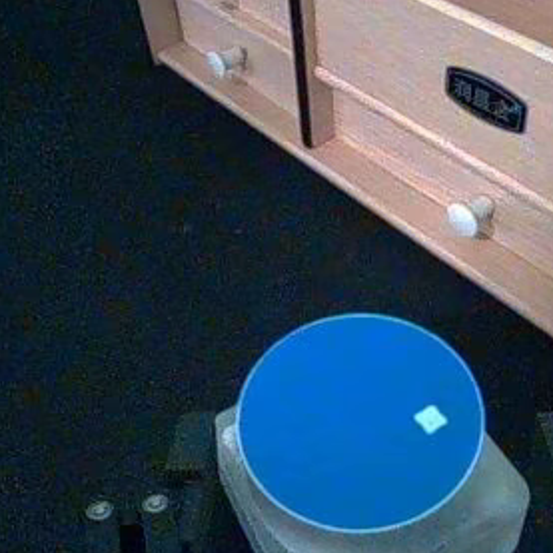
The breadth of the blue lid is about five centimetres.
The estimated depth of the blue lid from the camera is seventeen centimetres.
